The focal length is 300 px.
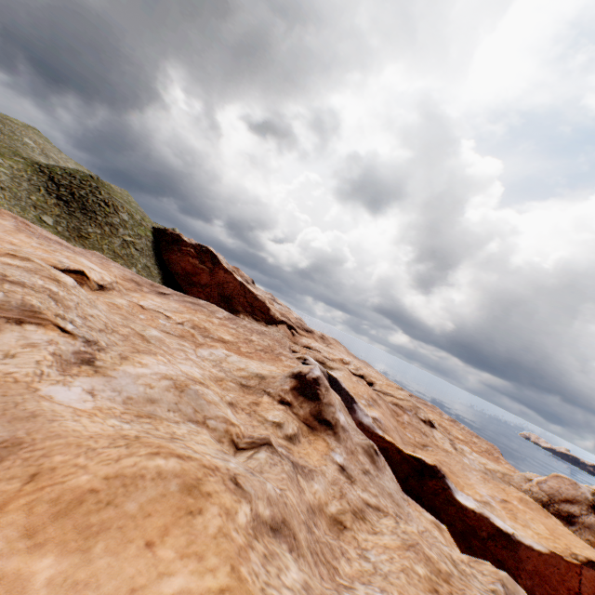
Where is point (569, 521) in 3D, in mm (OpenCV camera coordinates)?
(30450, 25036, 33312)

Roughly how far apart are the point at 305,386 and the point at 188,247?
35822 millimetres

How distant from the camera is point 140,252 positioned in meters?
41.2

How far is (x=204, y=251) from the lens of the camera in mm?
47438

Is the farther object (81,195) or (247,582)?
(81,195)

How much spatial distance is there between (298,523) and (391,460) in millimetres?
18473

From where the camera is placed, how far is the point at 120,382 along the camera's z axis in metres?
11.0

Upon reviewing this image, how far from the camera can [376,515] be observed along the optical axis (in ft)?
44.6

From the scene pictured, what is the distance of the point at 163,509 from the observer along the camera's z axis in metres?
5.89

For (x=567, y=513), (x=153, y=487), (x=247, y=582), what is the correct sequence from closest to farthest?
(x=247, y=582) → (x=153, y=487) → (x=567, y=513)

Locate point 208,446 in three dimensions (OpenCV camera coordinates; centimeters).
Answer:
(-271, 455, 907)

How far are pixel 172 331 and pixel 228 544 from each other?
1930 centimetres

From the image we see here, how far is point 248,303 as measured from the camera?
48.1 metres

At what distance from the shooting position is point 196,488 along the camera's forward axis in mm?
6648

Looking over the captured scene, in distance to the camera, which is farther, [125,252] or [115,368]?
[125,252]

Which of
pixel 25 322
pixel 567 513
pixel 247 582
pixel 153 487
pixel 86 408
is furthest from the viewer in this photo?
pixel 567 513

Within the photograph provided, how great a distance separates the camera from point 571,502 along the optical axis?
34469 mm

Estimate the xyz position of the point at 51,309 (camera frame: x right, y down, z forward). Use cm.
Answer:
(-1009, 48, 1221)

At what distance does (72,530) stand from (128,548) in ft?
3.18

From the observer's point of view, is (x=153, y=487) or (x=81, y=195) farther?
(x=81, y=195)

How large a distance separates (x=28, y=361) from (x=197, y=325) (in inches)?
669

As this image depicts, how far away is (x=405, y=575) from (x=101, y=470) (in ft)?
34.0

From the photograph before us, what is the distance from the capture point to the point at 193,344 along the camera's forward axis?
2238 centimetres
